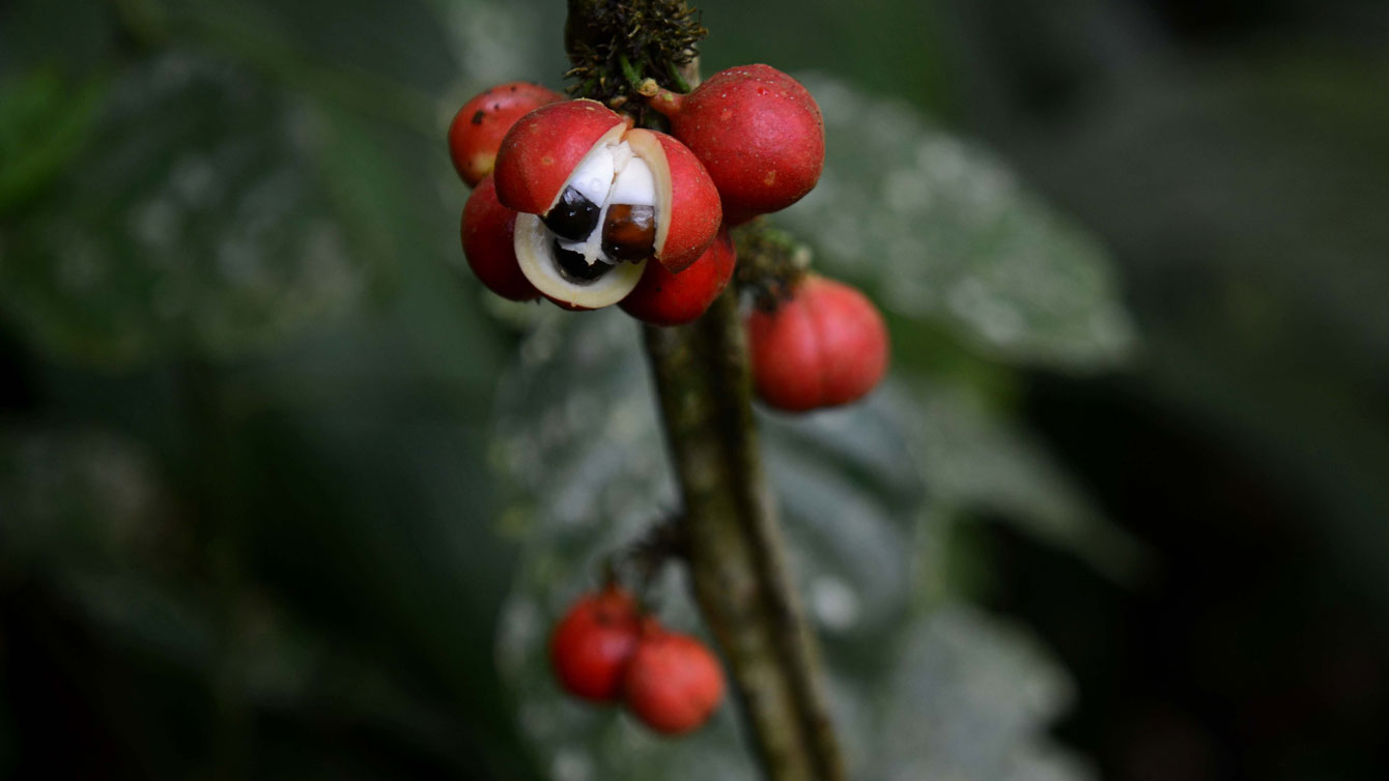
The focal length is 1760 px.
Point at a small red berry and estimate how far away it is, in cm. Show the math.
Location: (752, 138)
Endpoints: (695, 88), (810, 189)
Apparent span = √((810 − 695)² + (189 − 88)²) = 153 px
Actual span ≈ 1.8 cm
Distance = focal length × actual span / apparent span = 1760 × 1.8 / 153 = 20.7 cm
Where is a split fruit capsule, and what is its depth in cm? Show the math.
Location: (601, 203)
Endpoints: (499, 162), (710, 241)
Apparent span = √((710 − 499)² + (241 − 162)²) = 225 px
Actual span ≈ 2.5 cm
Distance = focal length × actual span / apparent span = 1760 × 2.5 / 225 = 19.6 cm
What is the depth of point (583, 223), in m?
0.198
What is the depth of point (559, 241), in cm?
20.1
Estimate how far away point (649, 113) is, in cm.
20.8
